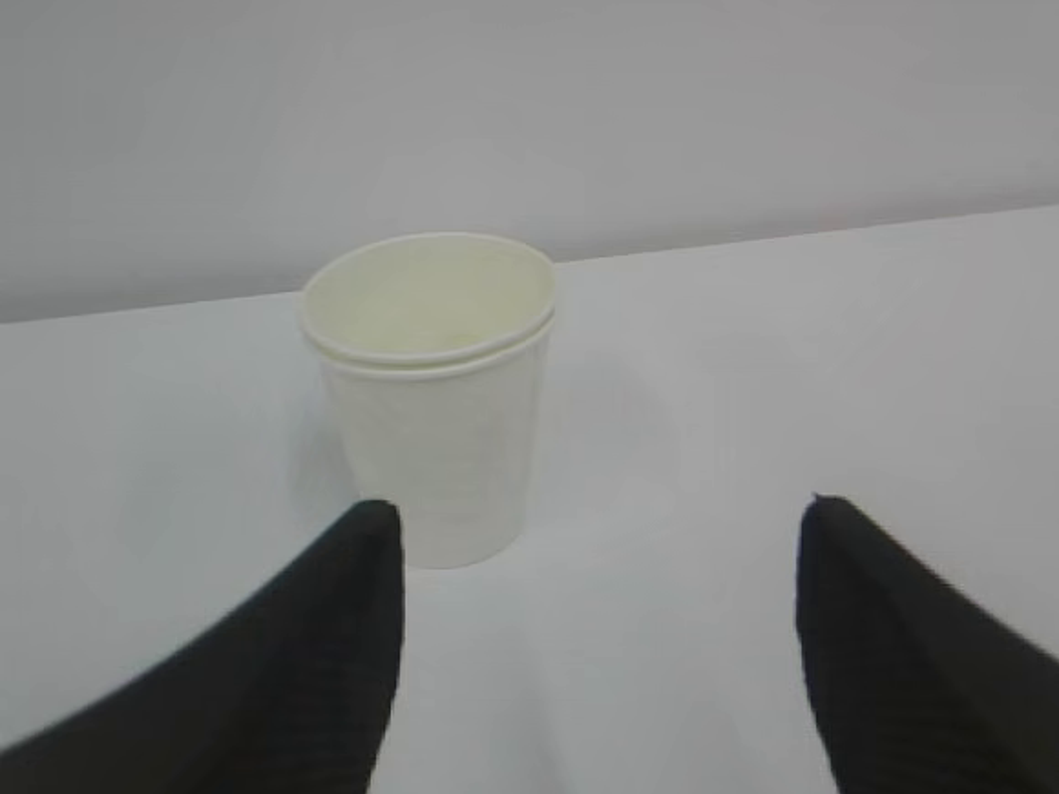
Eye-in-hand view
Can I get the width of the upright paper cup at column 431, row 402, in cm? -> 6.0cm
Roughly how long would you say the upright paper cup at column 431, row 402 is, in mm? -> 107mm
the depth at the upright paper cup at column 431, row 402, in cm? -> 24.3cm
